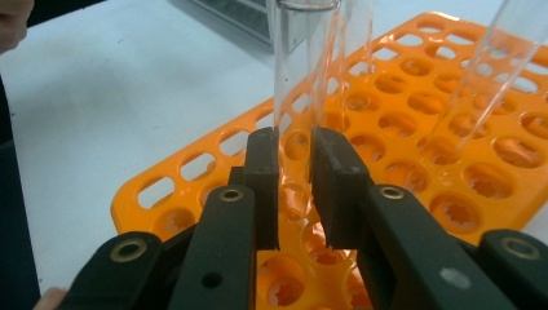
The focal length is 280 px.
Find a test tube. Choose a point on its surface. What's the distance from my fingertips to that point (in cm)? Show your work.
Where the fingertips would meet: pixel (295, 171), depth: about 11.2 cm
Test tube: pixel (516, 34), depth: about 8.1 cm
Ahead = object depth - fingertip depth = 8.1 - 11.2 = -3.1 cm
Right of the fingertips: about 6.2 cm
Down from the fingertips: about -4.2 cm
Total distance = sqrt(ahead^2 + right^2 + down^2) = sqrt((-3.1)^2 + 6.2^2 + (-4.2)^2) = 8.1 cm
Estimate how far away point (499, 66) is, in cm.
9.0
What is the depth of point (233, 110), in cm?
23.5
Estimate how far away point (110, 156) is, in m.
0.218
